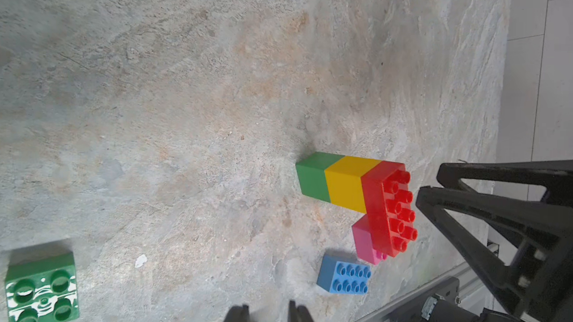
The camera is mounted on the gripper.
Suppose the robot is aiming for the yellow lego brick located at (343, 175) but is positioned above the green brick located at (42, 298) by mistake. To fix this, should it move right or left?
A. right
B. left
A. right
With depth measured from the camera, does `depth(the green brick located at (42, 298)) < depth(the yellow lego brick located at (343, 175))` hold?
A. no
B. yes
B. yes
Suppose the green brick located at (42, 298) got nudged directly away from the yellow lego brick located at (343, 175). Would it move to the left or right in the image?
A. left
B. right
A. left
Sliding a ruler held flat across the picture from its bottom edge upward, which of the pink brick located at (358, 229) or the green brick located at (42, 298) does the ruler reach first?
A. the green brick
B. the pink brick
A. the green brick
Would the yellow lego brick located at (343, 175) take up more of the picture if it were relocated to the green brick located at (42, 298)'s position?
A. no
B. yes
B. yes
Should someone push the pink brick located at (358, 229) rightward, as the camera sees it, to bring it within the gripper's reach?
A. yes
B. no
B. no
